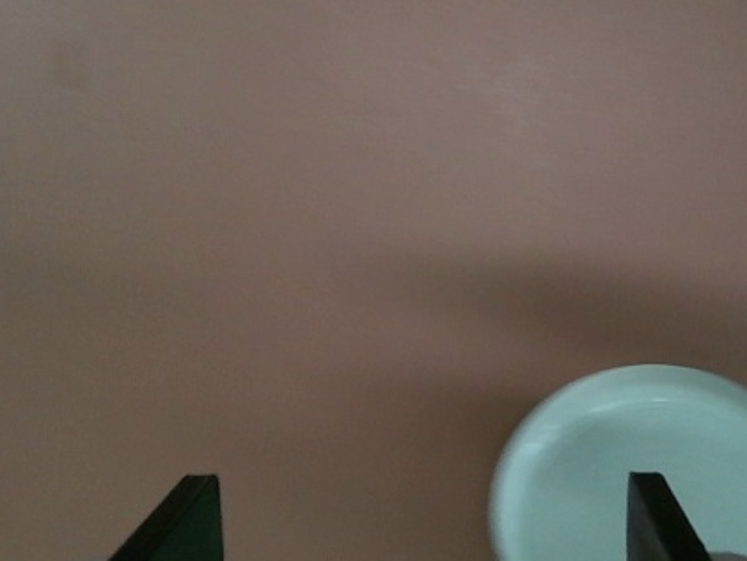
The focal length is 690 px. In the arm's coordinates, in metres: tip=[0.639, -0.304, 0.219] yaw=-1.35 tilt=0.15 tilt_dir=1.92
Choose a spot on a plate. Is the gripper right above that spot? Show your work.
Plate: pixel (739, 467)
Going straight down, the gripper lands at: (510, 294)
Offset right in the image: about 0.123 m
Offset up in the image: about -0.088 m
Image right, in the arm's axes = (cos(yaw), sin(yaw)) = (cos(-1.35), sin(-1.35)) = (0.219, -0.976)
Image up, in the arm's axes = (-sin(yaw), cos(yaw)) = (0.976, 0.219)
Move = offset right * image right + offset up * image up = 0.123 * (0.219, -0.976) + (-0.088) * (0.976, 0.219) = (-0.059, -0.139) m
New position = tip + move = (0.639, -0.304) + (-0.059, -0.139) = (0.580, -0.443) m
Length of the move = sqrt((-0.059)^2 + (-0.139)^2) = 0.151 m
Lined up (within 0.02 m)? 0.151 >= 0.02, so no
